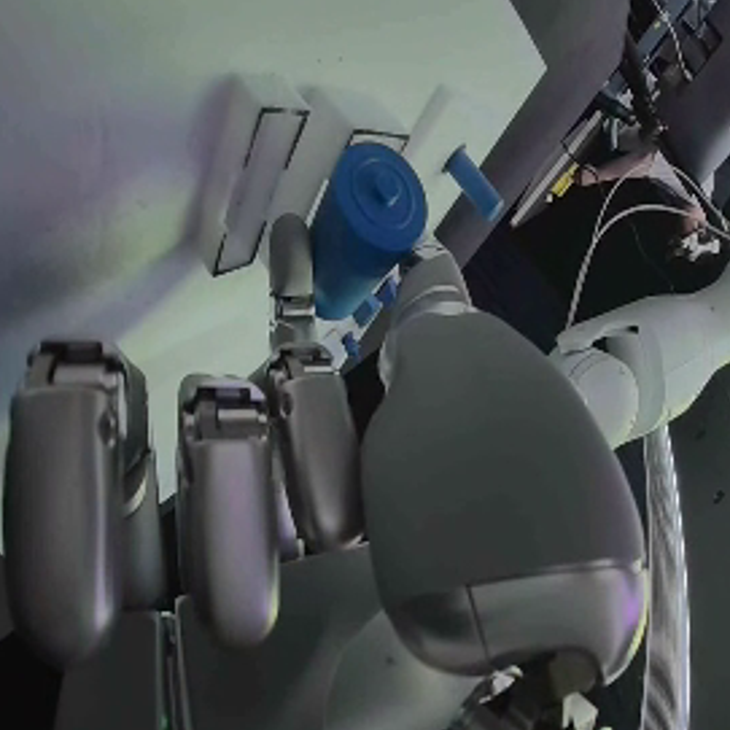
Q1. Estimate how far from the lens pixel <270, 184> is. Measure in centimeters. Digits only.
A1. 10.8

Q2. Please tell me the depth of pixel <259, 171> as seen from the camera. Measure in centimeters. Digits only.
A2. 10.0

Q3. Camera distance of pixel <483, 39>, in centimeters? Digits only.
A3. 15.0

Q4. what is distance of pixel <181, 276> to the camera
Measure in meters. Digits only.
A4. 0.125

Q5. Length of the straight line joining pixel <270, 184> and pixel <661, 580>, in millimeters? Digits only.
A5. 2639

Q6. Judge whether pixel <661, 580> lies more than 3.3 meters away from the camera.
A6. Nope

